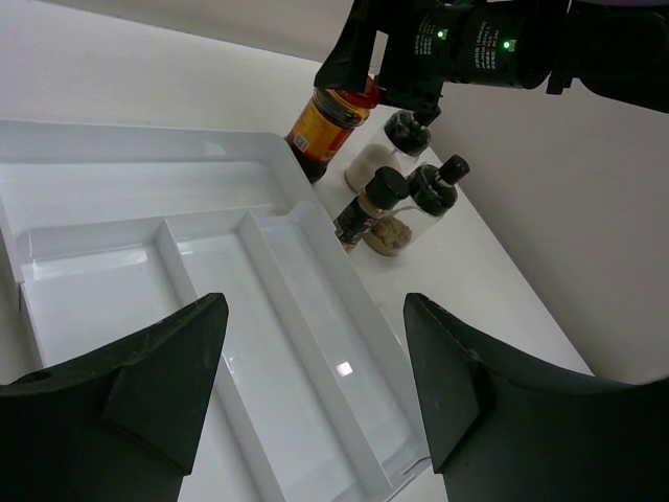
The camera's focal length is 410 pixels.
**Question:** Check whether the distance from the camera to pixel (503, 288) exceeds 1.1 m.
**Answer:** Nope

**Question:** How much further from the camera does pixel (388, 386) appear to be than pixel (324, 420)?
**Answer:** 0.055 m, approximately.

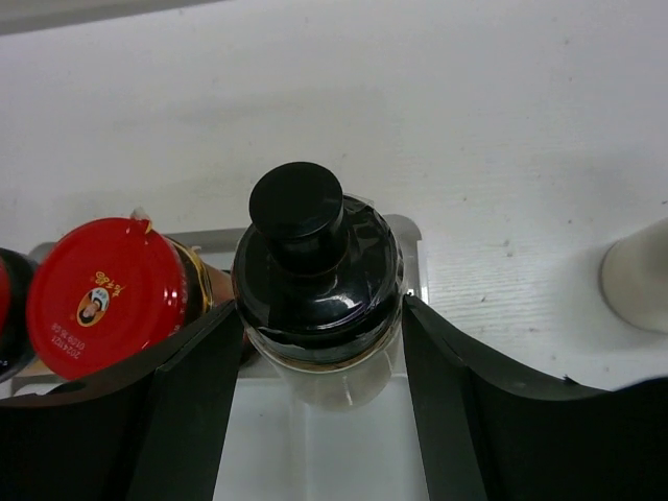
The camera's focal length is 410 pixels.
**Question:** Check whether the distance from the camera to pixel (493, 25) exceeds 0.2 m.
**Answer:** Yep

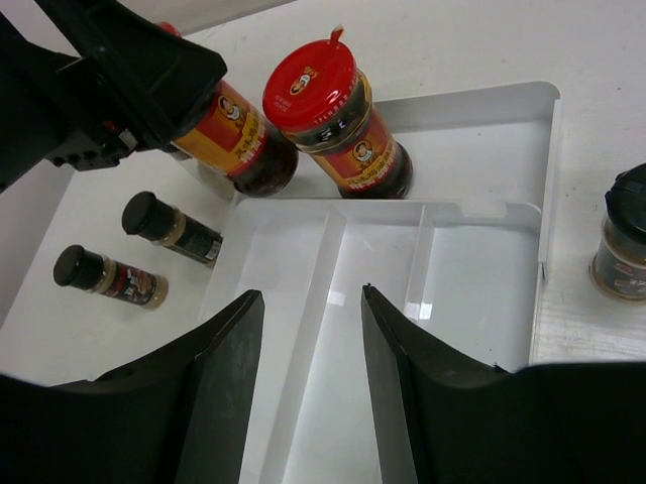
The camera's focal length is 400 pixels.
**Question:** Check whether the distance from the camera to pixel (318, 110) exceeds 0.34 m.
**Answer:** Nope

